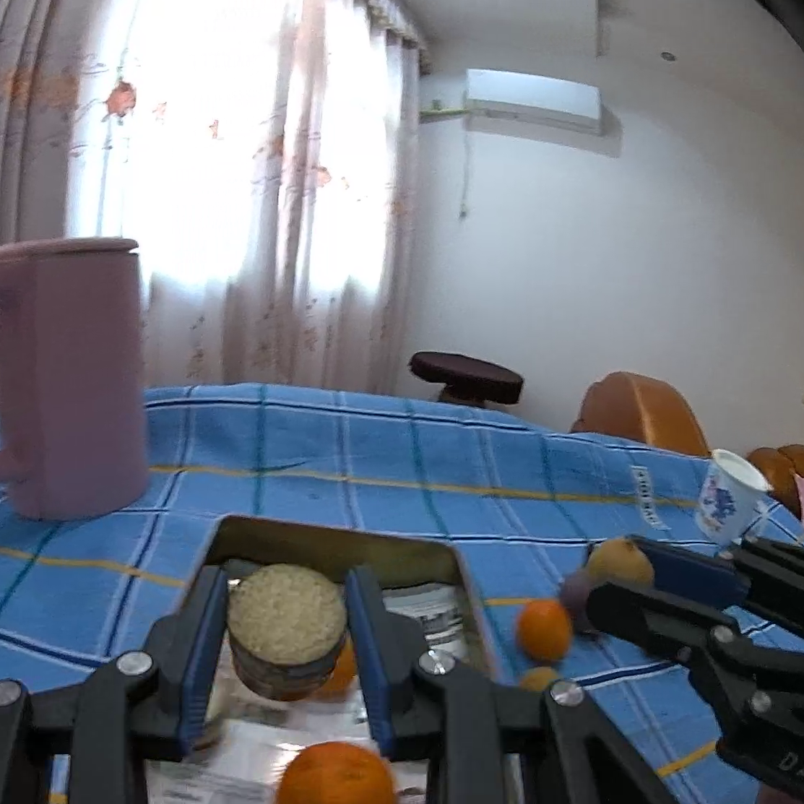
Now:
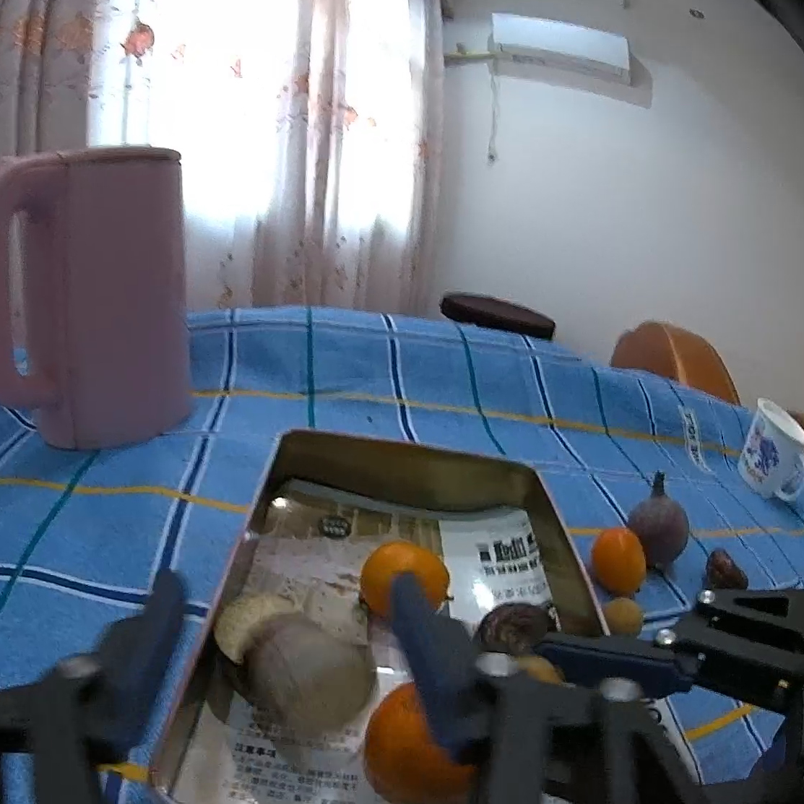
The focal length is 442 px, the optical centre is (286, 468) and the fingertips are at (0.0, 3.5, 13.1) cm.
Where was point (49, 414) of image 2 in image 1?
[17, 487]
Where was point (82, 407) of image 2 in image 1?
[47, 482]
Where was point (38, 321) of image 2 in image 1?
[7, 403]
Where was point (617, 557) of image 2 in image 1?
[540, 627]
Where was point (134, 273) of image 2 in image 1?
[94, 361]
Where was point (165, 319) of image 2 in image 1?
[123, 402]
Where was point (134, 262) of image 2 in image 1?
[93, 351]
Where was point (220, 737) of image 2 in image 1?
[152, 784]
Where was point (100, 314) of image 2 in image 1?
[62, 399]
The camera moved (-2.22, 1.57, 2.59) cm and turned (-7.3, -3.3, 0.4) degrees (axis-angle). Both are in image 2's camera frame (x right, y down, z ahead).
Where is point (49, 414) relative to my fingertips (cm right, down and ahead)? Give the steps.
Same point in image 1: (17, 487)
Lens distortion: too large to triangulate
Depth by eye ≈ 28.4 cm
Right of the camera ≈ -17.0 cm
Down from the camera ≈ -3.9 cm
From the fingertips = (right, down, depth) − fingertips = (-17.0, -3.9, 28.4) − (0.0, 3.5, 13.1) = (-17.0, -7.4, 15.3) cm
Is that point where the fingertips would close? no
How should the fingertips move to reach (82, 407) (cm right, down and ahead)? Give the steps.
Same point in image 1: (47, 482)
Lens distortion: too large to triangulate
Depth by eye ≈ 28.4 cm
Right of the camera ≈ -14.2 cm
Down from the camera ≈ -4.2 cm
From the fingertips = (right, down, depth) − fingertips = (-14.2, -4.2, 28.4) − (0.0, 3.5, 13.1) = (-14.2, -7.7, 15.3) cm
Is that point where the fingertips would close? no
